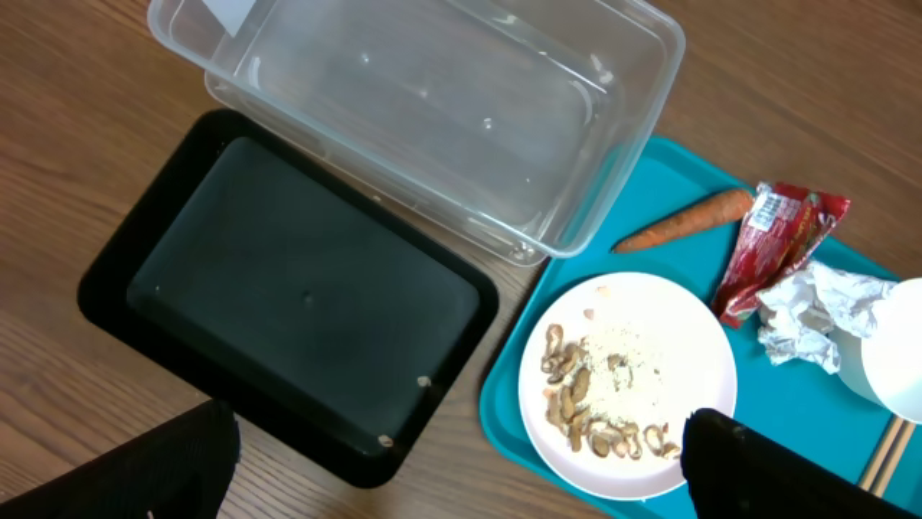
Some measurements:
(1) Is the white plate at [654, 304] inside 0.23 m of the manipulator's finger tips? (Y/N)
Solution: N
(2) How much does the wrist need to advance for the fingertips to be even with the white tissue at [824, 297]?
Solution: 0.250 m
(3) tcp to the red wrapper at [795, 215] along the approach axis, how far
Solution: 0.302 m
(4) distance gripper fingertips→the shallow black rectangular tray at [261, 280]?
Solution: 0.328 m
(5) Relative to the gripper, how far over to the left or right is the white tissue at [824, 297]?
Solution: right by 0.290 m
